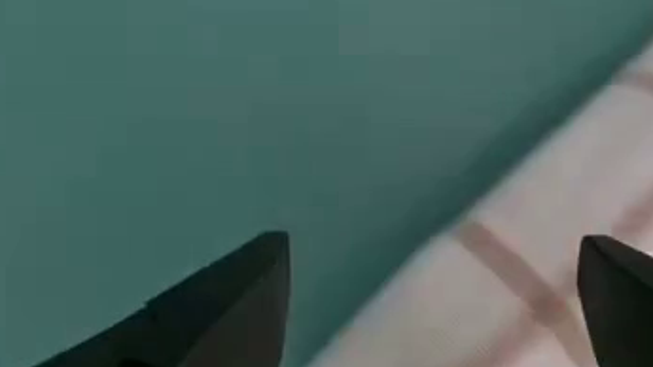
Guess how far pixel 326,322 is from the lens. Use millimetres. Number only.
185
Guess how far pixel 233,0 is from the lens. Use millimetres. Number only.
181
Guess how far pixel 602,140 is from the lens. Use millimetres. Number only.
199
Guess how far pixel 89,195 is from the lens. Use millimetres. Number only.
171
